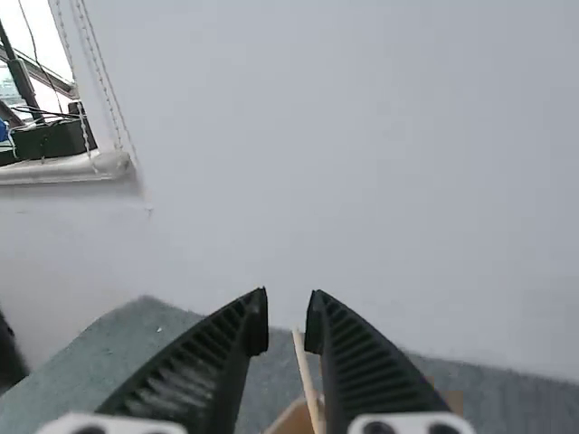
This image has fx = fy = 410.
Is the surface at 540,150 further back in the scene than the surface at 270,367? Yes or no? No.
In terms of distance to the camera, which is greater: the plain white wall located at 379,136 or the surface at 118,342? The surface at 118,342.
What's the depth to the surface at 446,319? 496 millimeters.
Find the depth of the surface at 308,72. 439 millimeters.
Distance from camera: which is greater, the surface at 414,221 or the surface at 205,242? The surface at 205,242.
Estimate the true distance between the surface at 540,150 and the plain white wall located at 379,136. 149 millimeters.
